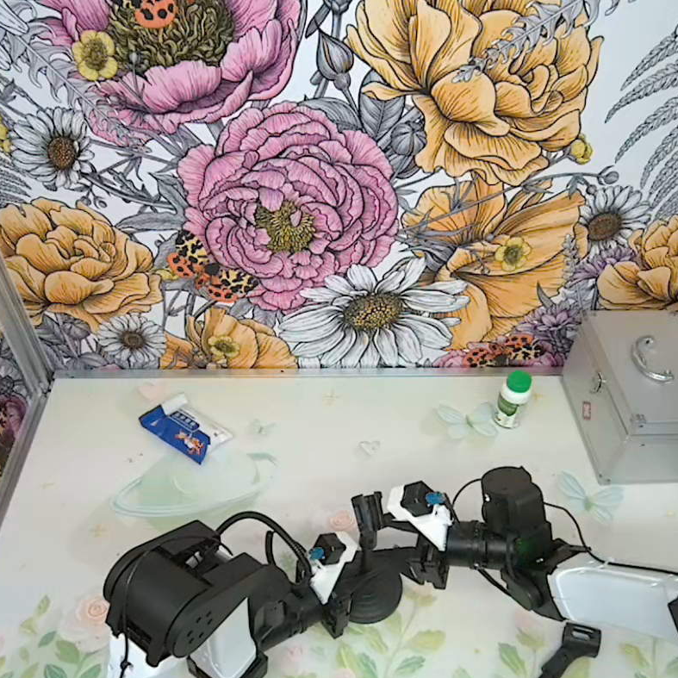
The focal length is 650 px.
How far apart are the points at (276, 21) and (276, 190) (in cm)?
22.9
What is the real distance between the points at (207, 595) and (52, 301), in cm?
77.9
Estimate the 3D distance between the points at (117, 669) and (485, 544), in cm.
43.2
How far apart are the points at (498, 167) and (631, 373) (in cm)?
37.8
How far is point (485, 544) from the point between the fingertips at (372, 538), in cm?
15.3
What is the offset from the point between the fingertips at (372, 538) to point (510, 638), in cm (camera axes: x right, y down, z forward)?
19.6, 14.9, 5.1
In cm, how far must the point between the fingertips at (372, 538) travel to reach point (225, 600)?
28.6
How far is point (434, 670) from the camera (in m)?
0.89
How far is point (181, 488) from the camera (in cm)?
107.5
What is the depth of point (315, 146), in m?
0.95
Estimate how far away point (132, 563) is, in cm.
58.6
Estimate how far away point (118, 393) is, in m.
1.22
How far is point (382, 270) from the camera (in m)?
1.10
